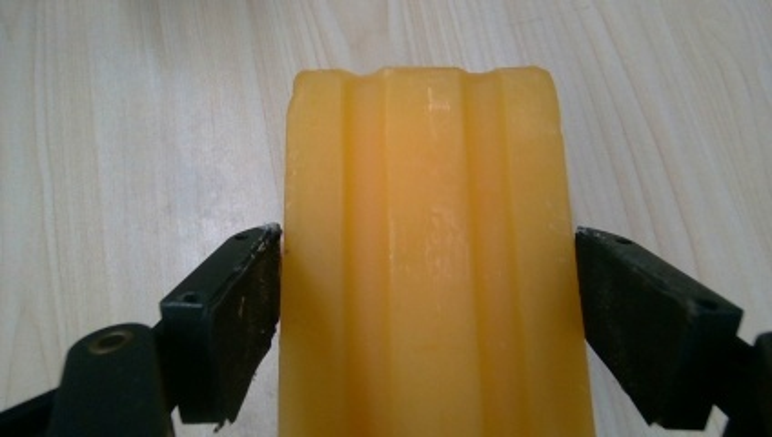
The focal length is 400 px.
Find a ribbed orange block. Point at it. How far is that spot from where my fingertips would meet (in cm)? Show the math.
Where the fingertips would meet: pixel (416, 241), depth ≈ 11.2 cm
Ribbed orange block: pixel (428, 254), depth ≈ 8.1 cm
Forward = object depth − fingertip depth = 8.1 − 11.2 = -3.1 cm
Right of the fingertips ≈ 0.0 cm
Down from the fingertips ≈ 0.1 cm
Total distance = √(forward² + right² + down²) = √((-3.1)² + 0.0² + 0.1²) = 3.1 cm
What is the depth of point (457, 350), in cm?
7.7
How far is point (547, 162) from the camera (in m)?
0.085
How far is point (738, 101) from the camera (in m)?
0.195
